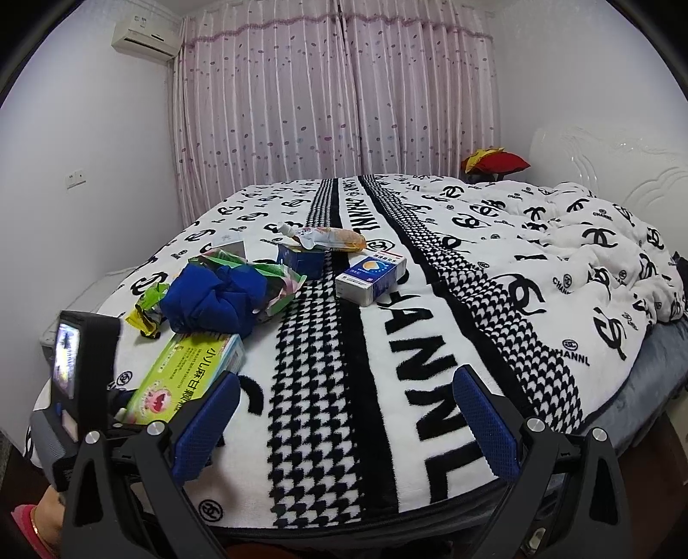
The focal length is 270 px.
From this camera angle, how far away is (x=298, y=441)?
0.667 ft

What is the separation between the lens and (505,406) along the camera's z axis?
7.7 cm

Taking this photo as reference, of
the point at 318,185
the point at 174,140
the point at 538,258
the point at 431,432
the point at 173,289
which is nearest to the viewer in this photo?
the point at 431,432

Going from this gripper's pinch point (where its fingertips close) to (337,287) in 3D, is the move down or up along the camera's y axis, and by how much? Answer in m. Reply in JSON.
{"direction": "up", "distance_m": 0.053}

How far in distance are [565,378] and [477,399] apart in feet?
0.807

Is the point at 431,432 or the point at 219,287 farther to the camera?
the point at 219,287

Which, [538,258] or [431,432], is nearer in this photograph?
[431,432]

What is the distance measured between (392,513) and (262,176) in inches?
97.70

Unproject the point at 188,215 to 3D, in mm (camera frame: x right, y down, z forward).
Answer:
(-1539, -817, 2152)

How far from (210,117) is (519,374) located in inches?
106.08

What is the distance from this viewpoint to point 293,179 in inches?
85.39

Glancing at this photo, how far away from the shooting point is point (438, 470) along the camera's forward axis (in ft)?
0.585

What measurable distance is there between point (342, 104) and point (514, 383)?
233.8 cm

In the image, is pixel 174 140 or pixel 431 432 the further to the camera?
pixel 174 140

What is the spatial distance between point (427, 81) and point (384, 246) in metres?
2.217

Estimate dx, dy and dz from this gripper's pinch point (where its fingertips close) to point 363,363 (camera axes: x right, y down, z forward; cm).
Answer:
(1.7, 3.1, 14.7)

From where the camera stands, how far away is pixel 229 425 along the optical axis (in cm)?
21.0

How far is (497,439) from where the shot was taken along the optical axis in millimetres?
69

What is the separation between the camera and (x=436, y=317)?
0.333 metres

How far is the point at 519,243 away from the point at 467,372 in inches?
23.87

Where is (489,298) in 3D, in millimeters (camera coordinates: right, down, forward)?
(205, -1, 339)

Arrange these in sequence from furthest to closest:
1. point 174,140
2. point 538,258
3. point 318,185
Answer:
point 174,140 > point 318,185 > point 538,258

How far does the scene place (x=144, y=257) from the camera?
63.89 inches

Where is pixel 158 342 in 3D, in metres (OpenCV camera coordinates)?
(-0.262, 0.060, 0.298)

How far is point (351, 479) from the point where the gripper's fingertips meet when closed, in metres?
0.122

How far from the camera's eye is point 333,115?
1841 millimetres

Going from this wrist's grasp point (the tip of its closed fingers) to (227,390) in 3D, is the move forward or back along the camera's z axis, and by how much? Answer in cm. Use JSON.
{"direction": "back", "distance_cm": 2.9}
